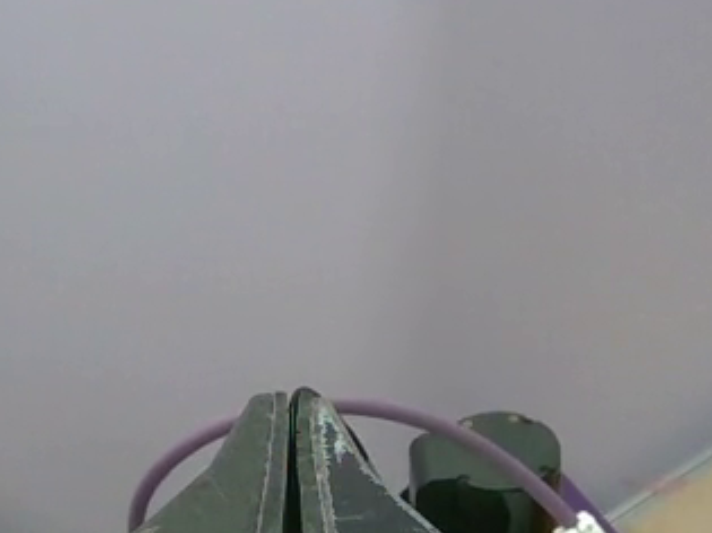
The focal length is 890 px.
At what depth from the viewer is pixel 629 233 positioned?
82.5cm

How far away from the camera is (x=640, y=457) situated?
0.913 m

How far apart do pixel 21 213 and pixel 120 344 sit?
0.131 m

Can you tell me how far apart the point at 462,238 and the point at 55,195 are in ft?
1.110

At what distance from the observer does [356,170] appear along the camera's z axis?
725mm

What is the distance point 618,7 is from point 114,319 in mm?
484

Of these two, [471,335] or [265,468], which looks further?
[471,335]

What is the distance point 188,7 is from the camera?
648 millimetres

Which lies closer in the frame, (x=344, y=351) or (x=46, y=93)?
(x=46, y=93)

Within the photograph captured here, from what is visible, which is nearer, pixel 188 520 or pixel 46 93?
pixel 188 520

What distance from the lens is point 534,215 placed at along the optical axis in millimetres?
789

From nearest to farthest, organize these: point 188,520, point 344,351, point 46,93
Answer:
point 188,520
point 46,93
point 344,351

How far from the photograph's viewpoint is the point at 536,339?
0.831m

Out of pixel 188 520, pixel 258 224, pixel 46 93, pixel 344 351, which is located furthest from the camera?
pixel 344 351

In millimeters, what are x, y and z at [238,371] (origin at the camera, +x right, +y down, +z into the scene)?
(-100, 89, 748)

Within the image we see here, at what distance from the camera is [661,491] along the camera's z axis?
870mm

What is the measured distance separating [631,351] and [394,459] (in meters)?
0.253

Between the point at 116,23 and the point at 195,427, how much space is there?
1.100ft

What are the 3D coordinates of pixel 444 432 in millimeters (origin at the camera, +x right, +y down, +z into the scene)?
(41, 78, 417)

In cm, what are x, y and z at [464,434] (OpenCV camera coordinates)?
(4.9, 7.7, 40.7)

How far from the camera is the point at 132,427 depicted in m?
0.734

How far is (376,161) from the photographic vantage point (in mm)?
729

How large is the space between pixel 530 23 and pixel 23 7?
39.0 centimetres
